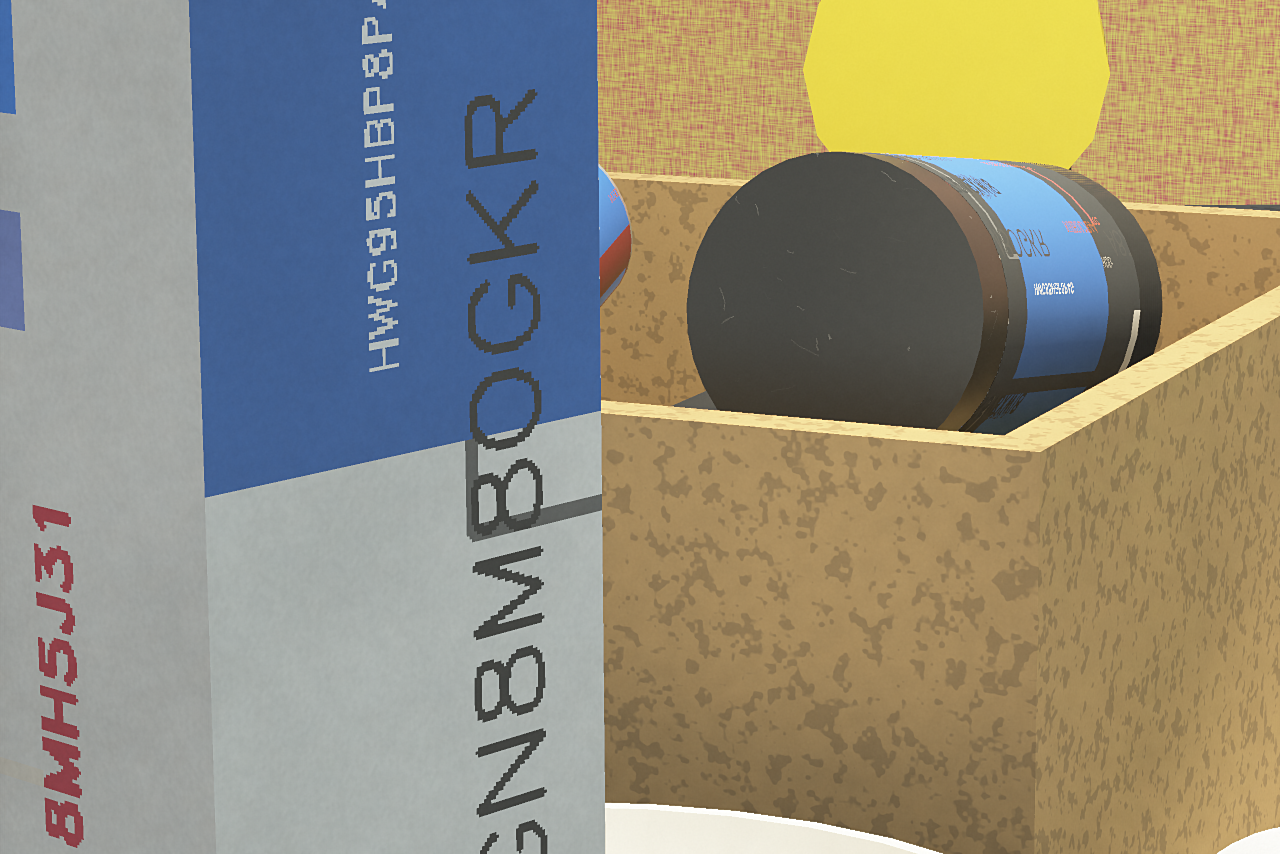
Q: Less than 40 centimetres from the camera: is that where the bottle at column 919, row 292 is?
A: no
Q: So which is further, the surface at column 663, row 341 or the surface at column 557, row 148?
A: the surface at column 663, row 341
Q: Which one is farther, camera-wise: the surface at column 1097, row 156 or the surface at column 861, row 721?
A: the surface at column 1097, row 156
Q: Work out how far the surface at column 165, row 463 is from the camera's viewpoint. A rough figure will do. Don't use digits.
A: thirty-nine centimetres
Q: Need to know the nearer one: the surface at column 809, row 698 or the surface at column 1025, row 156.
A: the surface at column 809, row 698
